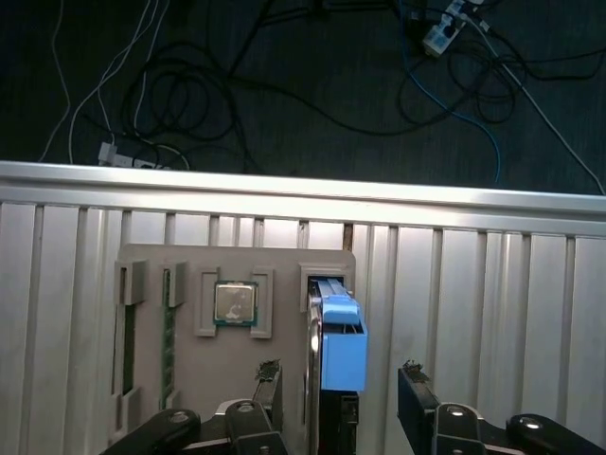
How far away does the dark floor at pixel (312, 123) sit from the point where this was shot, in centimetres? 116.5 cm, roughly.
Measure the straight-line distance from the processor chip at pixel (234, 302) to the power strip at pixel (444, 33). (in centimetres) The distance is about 116.5 cm.
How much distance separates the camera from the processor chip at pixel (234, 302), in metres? 0.312 m or so.
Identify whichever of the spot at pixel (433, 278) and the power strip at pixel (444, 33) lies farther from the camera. It's the power strip at pixel (444, 33).
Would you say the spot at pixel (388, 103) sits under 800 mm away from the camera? no
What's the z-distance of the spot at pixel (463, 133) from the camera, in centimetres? Somewhere near 116.0 cm.
